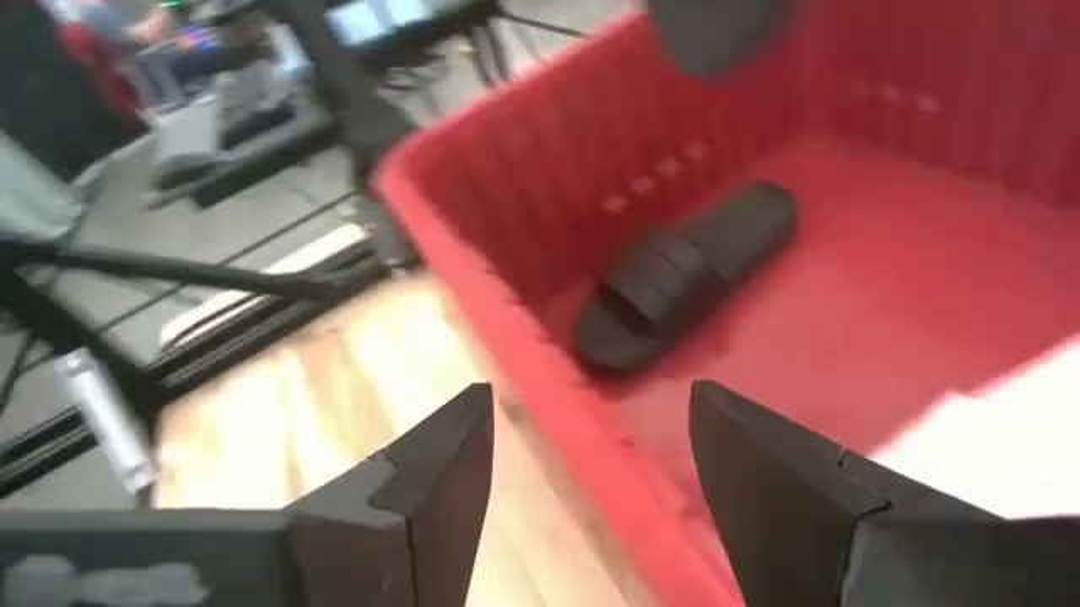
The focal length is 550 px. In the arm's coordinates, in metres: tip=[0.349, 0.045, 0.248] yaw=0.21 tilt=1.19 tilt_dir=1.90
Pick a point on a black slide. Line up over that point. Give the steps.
Black slide: at (677, 275)
Going straight down, the gripper lands at: (649, 551)
Error right in the picture: about 0.039 m
Error up in the picture: about 0.272 m
Picture right, in the arm's axes = (cos(yaw), sin(yaw)) = (cos(0.21), sin(0.21)) = (0.978, 0.208)
Picture up, in the arm's axes = (-sin(yaw), cos(yaw)) = (-0.208, 0.978)
Move = error right * picture right + error up * picture up = 0.039 * (0.978, 0.208) + 0.272 * (-0.208, 0.978) = (-0.018, 0.274) m
Goal = tip + move = (0.349, 0.045) + (-0.018, 0.274) = (0.331, 0.319) m
Length of the move = sqrt((-0.018)^2 + 0.274^2) = 0.275 m
Lined up already (within 0.02 m)? 0.275 >= 0.02, so no
